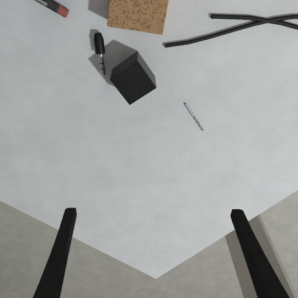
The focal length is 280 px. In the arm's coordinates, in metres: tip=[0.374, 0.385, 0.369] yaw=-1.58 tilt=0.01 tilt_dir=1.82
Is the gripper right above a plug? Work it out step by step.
Plug: pixel (100, 50)
Where the gripper would land: (143, 39)
Error right in the picture ≈ -0.055 m
Error up in the picture ≈ -0.013 m
Picture right, in the arm's axes = (cos(yaw), sin(yaw)) = (cos(-1.58), sin(-1.58)) = (-0.009, -1.000)
Picture up, in the arm's axes = (-sin(yaw), cos(yaw)) = (1.000, -0.009)
Move = error right × picture right + error up × picture up = -0.055 × (-0.009, -1.000) + (-0.013) × (1.000, -0.009) = (-0.013, 0.055) m
Target = tip + move = (0.374, 0.385) + (-0.013, 0.055) = (0.361, 0.440) m
Distance to move = √((-0.013)² + 0.055²) = 0.057 m
Lined up (within 0.02 m)? 0.057 ≥ 0.02, so no
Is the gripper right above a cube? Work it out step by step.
Cube: pixel (133, 78)
Where the gripper would land: (143, 39)
Error right in the picture ≈ -0.013 m
Error up in the picture ≈ -0.037 m
Picture right, in the arm's axes = (cos(yaw), sin(yaw)) = (cos(-1.58), sin(-1.58)) = (-0.009, -1.000)
Picture up, in the arm's axes = (-sin(yaw), cos(yaw)) = (1.000, -0.009)
Move = error right × picture right + error up × picture up = -0.013 × (-0.009, -1.000) + (-0.037) × (1.000, -0.009) = (-0.037, 0.013) m
Target = tip + move = (0.374, 0.385) + (-0.037, 0.013) = (0.337, 0.398) m
Distance to move = √((-0.037)² + 0.013²) = 0.039 m
Lined up (within 0.02 m)? 0.039 ≥ 0.02, so no
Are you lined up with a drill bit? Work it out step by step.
Drill bit: pixel (193, 115)
Where the gripper would land: (143, 39)
Error right in the picture ≈ 0.078 m
Error up in the picture ≈ -0.106 m
Picture right, in the arm's axes = (cos(yaw), sin(yaw)) = (cos(-1.58), sin(-1.58)) = (-0.009, -1.000)
Picture up, in the arm's axes = (-sin(yaw), cos(yaw)) = (1.000, -0.009)
Move = error right × picture right + error up × picture up = 0.078 × (-0.009, -1.000) + (-0.106) × (1.000, -0.009) = (-0.107, -0.077) m
Target = tip + move = (0.374, 0.385) + (-0.107, -0.077) = (0.267, 0.308) m
Distance to move = √((-0.107)² + (-0.077)²) = 0.132 m
Lined up (within 0.02 m)? 0.132 ≥ 0.02, so no
